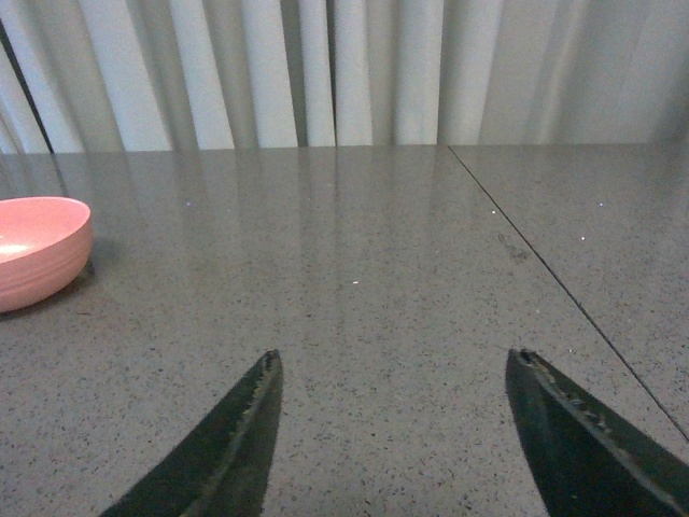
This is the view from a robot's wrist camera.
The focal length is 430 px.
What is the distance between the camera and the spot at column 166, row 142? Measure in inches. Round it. 29 in
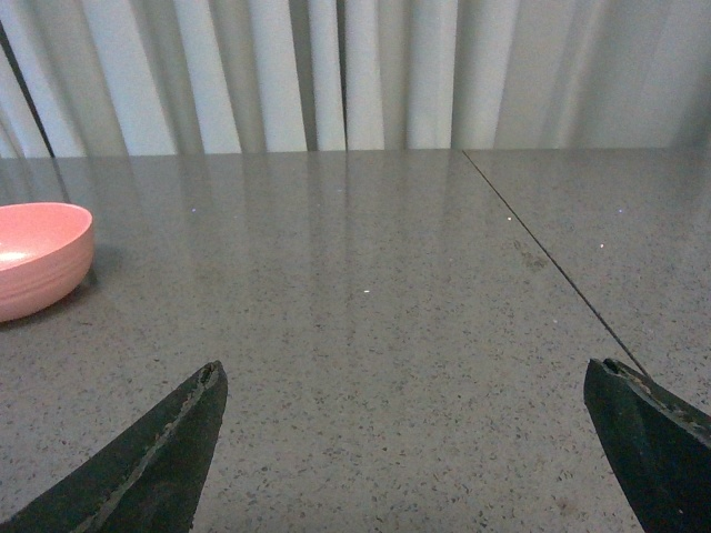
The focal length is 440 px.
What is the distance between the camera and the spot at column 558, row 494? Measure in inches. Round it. 8 in
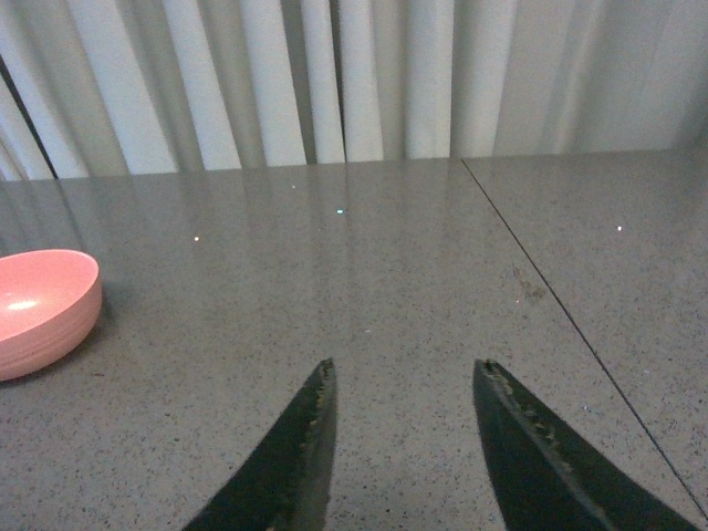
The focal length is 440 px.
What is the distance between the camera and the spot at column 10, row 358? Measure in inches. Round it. 12 in
